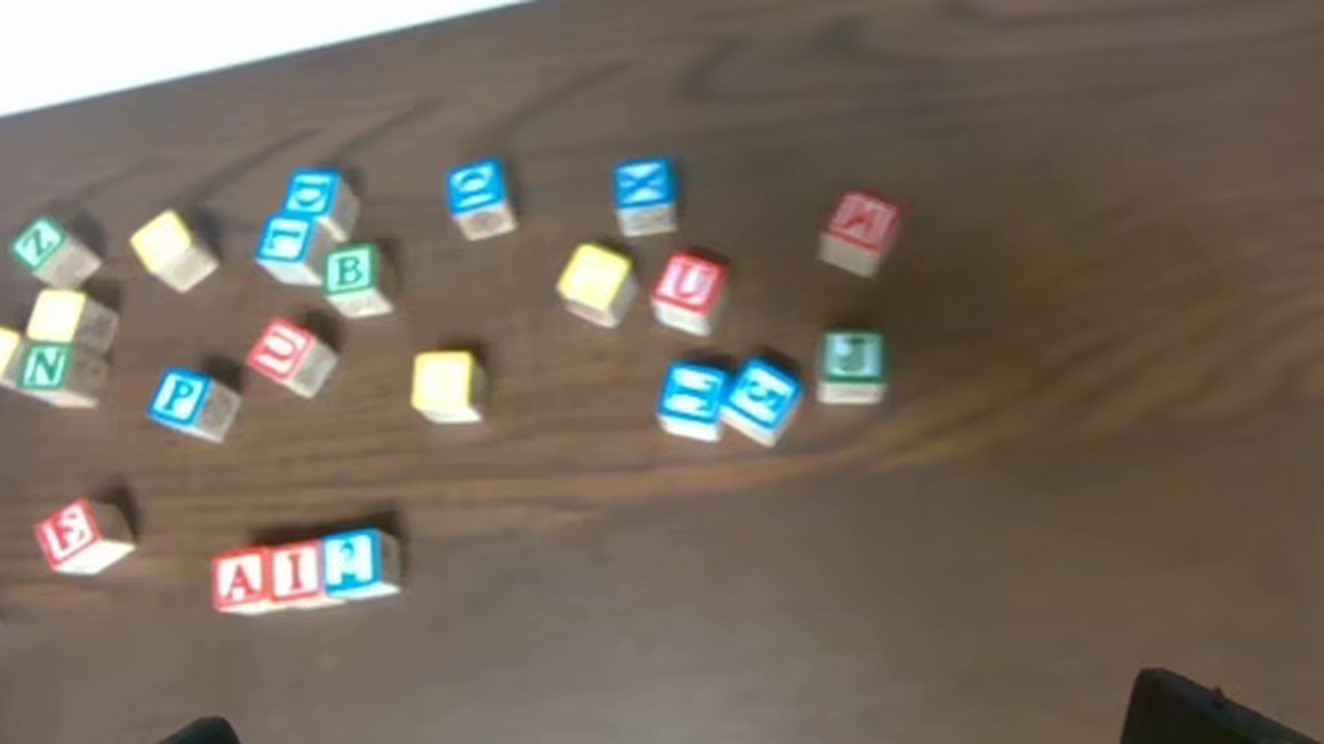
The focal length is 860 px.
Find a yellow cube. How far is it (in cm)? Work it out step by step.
Location: (599, 284)
Opposite edges: (566, 268), (630, 300)
Apparent span = sqrt((630 - 566)**2 + (300 - 268)**2) = 72 px
Real span ~ 3.9 cm
Distance = focal length * real span / apparent span = 860 * 3.9 / 72 = 46.6 cm
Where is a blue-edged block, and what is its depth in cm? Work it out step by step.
Location: (695, 385)
Opposite edges: (686, 434), (699, 366)
Apparent span = sqrt((699 - 686)**2 + (434 - 366)**2) = 69 px
Real span ~ 3.6 cm
Distance = focal length * real span / apparent span = 860 * 3.6 / 69 = 44.9 cm
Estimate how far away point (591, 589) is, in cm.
45.4
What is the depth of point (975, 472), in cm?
44.7
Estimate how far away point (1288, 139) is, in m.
0.477
